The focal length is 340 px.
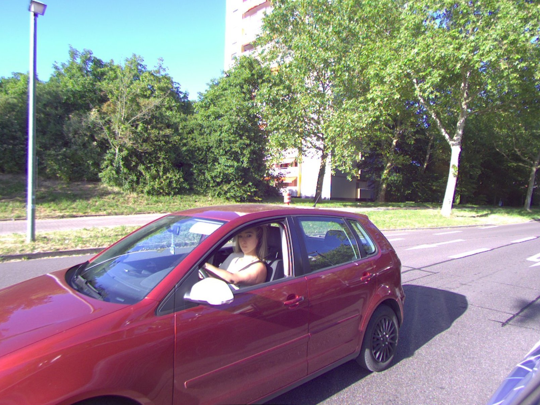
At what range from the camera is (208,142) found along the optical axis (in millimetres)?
22156

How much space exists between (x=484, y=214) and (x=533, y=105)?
322 inches

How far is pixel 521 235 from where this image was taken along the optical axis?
14.9 metres

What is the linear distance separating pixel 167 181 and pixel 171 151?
6.97 ft

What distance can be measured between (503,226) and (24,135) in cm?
2732

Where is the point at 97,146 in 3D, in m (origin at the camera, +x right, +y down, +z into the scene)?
(-10.18, -3.16, 19.36)

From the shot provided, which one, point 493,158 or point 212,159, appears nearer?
point 212,159

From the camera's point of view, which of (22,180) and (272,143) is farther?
(272,143)

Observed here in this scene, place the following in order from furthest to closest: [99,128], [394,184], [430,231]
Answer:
[394,184] → [99,128] → [430,231]

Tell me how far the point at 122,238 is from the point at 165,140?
19.7 metres

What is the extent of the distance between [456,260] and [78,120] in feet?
69.8

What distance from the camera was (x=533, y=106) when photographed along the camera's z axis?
22.1 meters

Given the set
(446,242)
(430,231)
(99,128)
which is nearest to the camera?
(446,242)

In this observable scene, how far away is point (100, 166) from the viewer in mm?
19280

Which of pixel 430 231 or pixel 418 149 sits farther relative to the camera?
pixel 418 149

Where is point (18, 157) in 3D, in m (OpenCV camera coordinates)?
(-13.71, -2.38, 17.76)

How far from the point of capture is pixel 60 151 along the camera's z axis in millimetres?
18354

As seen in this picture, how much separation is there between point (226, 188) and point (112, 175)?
6.88 metres

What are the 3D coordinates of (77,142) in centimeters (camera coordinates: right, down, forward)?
(-1110, -331, 1884)

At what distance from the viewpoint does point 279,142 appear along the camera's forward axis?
21.5 m

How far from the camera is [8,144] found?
1739 cm

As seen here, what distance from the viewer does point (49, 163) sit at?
1774 centimetres

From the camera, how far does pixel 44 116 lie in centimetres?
2007
